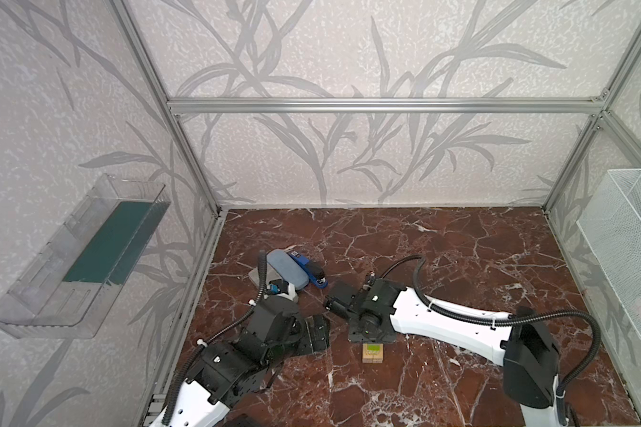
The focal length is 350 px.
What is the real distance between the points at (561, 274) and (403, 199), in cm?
56.1
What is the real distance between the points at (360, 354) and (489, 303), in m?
0.399
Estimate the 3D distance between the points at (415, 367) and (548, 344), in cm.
43.3
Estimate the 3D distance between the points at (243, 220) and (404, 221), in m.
0.554
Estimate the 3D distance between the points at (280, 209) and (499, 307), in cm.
78.8
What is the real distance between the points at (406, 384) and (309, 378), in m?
0.239
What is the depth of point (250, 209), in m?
1.237
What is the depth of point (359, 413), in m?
0.813
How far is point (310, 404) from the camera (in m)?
0.827
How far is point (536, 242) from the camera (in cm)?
114.7
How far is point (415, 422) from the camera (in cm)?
80.0
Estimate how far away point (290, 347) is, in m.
0.622
